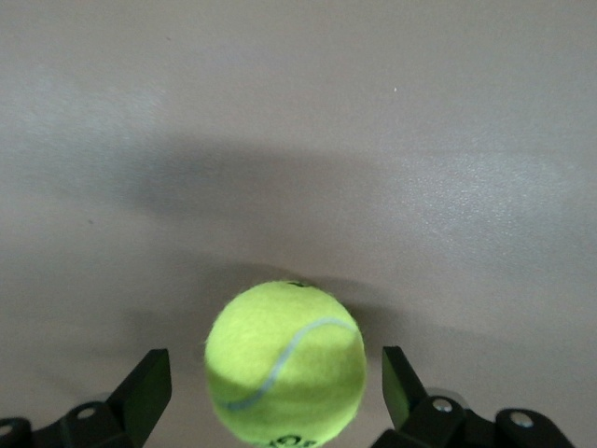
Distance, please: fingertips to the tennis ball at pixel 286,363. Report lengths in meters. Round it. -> 0.04 m
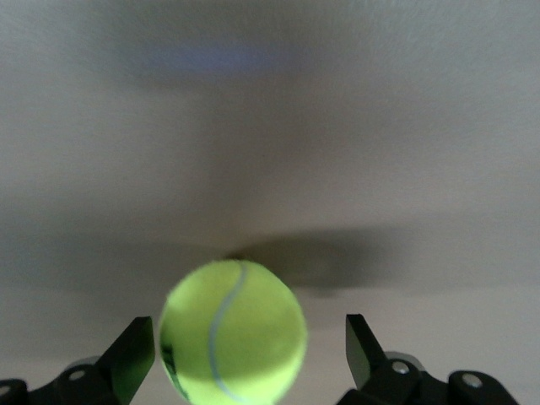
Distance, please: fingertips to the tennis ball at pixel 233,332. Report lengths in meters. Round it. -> 0.04 m
